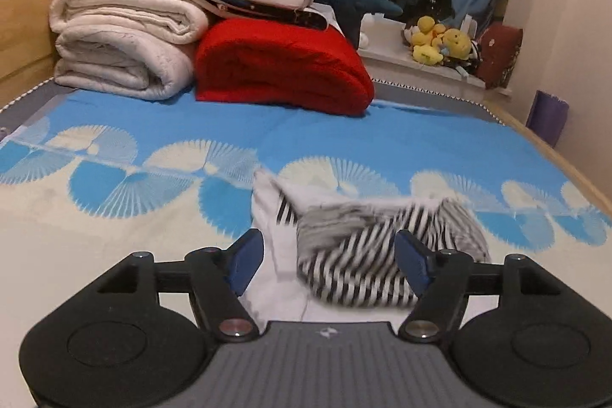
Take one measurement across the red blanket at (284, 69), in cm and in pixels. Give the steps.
Physical size ≈ 24.8 cm
Edge pixels: (281, 103), (289, 25)
Size in pixels = √((289 - 281)² + (103 - 25)²) = 78 px
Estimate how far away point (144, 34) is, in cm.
79.2
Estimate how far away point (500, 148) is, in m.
1.101
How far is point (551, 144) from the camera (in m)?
1.432
